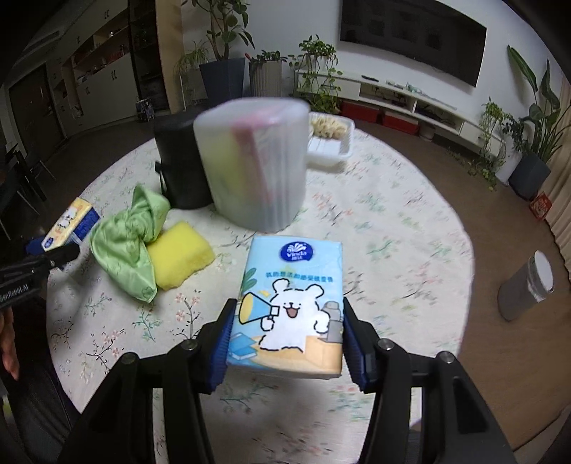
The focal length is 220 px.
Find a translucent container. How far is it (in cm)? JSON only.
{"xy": [252, 142], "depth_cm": 16.2}
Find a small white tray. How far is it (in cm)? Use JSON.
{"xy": [322, 157], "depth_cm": 30.1}
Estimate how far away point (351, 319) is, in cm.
9.4
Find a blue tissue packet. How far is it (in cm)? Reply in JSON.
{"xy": [288, 318], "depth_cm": 9.4}
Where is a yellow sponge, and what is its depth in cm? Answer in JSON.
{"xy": [179, 252], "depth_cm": 19.1}
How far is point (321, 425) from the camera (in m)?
0.13
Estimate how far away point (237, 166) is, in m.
0.19
